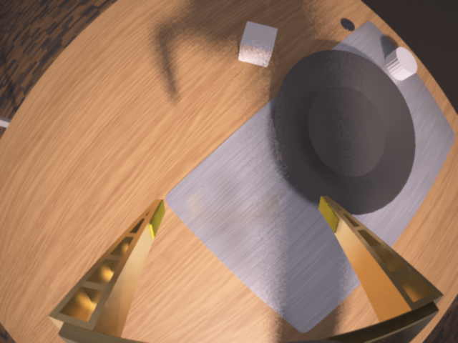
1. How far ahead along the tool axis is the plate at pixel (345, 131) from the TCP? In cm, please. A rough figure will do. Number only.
10
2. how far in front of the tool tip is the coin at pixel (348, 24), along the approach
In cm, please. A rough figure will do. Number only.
17
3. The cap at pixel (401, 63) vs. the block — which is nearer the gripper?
block
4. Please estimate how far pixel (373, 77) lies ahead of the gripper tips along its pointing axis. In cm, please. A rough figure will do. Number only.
12
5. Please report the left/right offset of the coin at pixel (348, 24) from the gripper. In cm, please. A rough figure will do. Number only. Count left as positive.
-16
